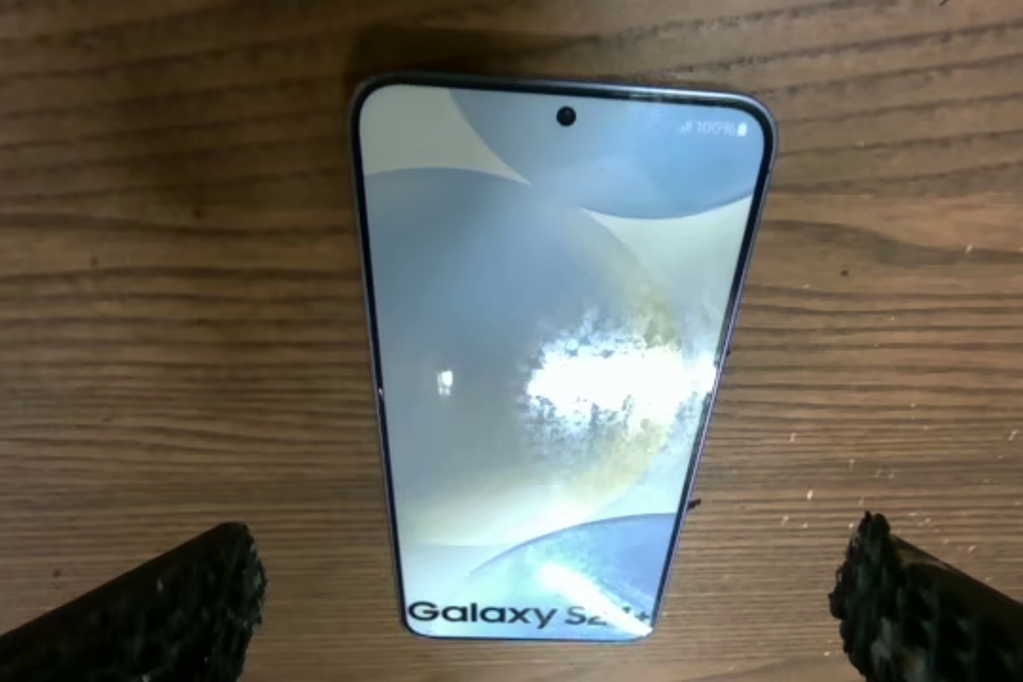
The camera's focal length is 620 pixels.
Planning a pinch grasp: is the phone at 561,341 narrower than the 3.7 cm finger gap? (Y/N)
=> N.
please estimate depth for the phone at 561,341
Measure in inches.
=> 5.2
